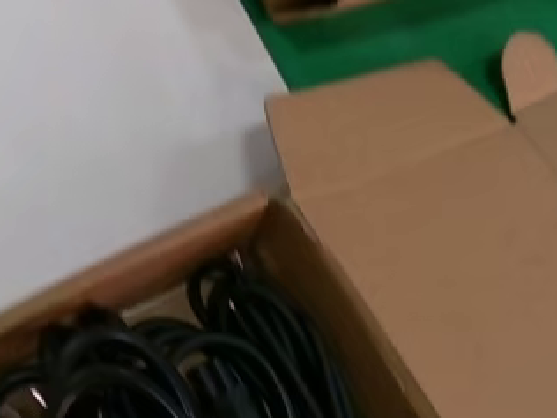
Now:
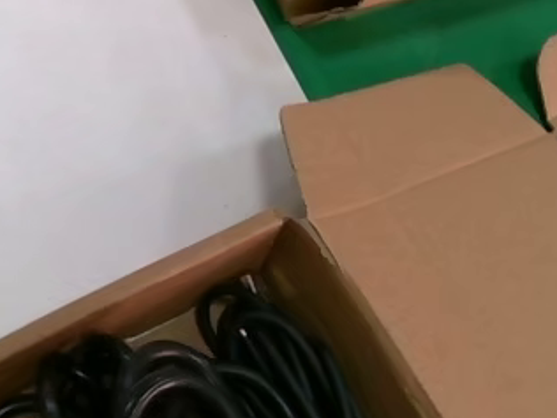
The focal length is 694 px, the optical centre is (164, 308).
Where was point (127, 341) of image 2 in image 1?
[123, 315]
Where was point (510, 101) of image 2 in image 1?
[477, 94]
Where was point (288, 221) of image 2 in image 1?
[272, 201]
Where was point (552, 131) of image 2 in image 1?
[515, 123]
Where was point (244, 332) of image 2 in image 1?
[232, 305]
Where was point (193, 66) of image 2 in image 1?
[182, 59]
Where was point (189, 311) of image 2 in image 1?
[181, 285]
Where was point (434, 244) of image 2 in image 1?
[407, 224]
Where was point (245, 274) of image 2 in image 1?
[233, 250]
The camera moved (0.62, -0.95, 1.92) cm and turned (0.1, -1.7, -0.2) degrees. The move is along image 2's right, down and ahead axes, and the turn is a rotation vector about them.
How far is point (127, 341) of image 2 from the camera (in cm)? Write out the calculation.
Match in image 1: (123, 315)
Lens distortion: small
With the camera's turn undone = (123, 315) rotated by (-0.1, 1.7, 0.2) degrees = (144, 316)
Shift in y = 316 − 341 = -25 px
Pixels from centre = 316 − 308 = 8 px
Depth = (focal length × move down − pixels from centre × move ahead) / shift = (694 × (-0.95) − 8 × 1.92) / (-25) = (-659.3 − 15.36) / (-25) = -674.66 / (-25) = 27.0 cm
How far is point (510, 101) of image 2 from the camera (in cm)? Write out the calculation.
Match in image 1: (477, 94)
Lens distortion: small
With the camera's turn undone = (477, 94) rotated by (-0.1, 1.7, 0.2) degrees = (503, 93)
Shift in y = 93 − 101 = -8 px, too small to triangulate
Depth by eye ≈ 32.5 cm
